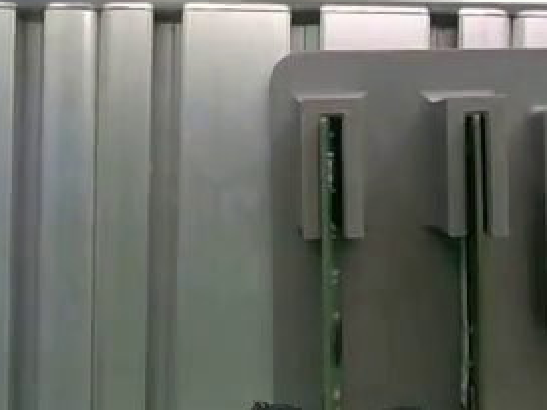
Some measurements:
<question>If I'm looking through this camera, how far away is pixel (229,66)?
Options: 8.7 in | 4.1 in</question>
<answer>8.7 in</answer>
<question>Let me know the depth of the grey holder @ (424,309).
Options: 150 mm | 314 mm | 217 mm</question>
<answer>217 mm</answer>
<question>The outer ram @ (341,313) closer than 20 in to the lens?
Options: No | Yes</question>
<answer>Yes</answer>
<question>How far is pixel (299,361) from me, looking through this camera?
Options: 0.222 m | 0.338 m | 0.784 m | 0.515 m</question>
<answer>0.222 m</answer>
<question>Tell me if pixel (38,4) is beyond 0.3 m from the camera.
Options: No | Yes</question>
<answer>No</answer>
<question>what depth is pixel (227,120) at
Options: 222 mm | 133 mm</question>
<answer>222 mm</answer>
